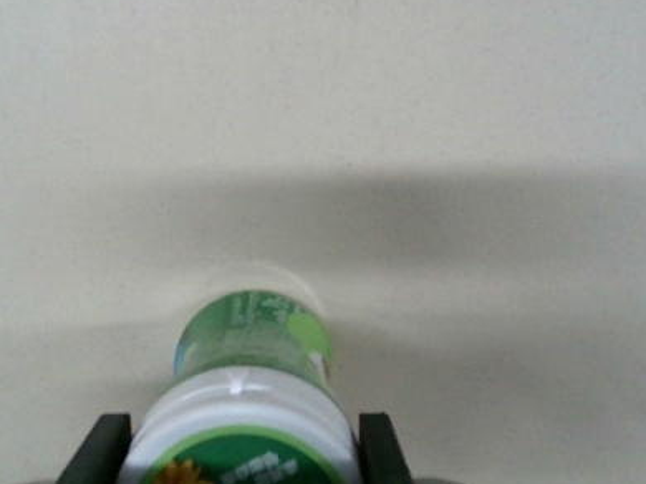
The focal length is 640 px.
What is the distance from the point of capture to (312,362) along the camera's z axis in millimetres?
177

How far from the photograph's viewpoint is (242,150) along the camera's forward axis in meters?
0.199

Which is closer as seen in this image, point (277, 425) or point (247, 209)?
point (277, 425)

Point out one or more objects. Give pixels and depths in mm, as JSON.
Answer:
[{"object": "gum", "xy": [247, 466], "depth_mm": 131}]

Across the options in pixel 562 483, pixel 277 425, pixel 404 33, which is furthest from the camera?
pixel 562 483

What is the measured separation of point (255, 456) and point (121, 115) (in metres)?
0.115

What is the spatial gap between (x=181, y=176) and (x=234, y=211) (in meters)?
0.020

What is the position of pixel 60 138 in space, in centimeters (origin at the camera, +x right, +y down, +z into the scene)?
(-8.2, -3.2, 19.4)

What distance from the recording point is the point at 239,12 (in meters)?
0.190

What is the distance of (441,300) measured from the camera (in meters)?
0.216

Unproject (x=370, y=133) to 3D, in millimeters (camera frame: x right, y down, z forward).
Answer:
(15, -34, 201)

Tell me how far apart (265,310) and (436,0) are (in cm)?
10.8

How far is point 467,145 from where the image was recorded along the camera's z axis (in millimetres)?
205

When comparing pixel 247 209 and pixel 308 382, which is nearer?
pixel 308 382

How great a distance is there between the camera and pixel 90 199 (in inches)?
7.84

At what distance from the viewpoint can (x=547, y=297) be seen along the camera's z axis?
218mm

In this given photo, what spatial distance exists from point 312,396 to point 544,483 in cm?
13.5

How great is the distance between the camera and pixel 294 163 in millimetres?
202
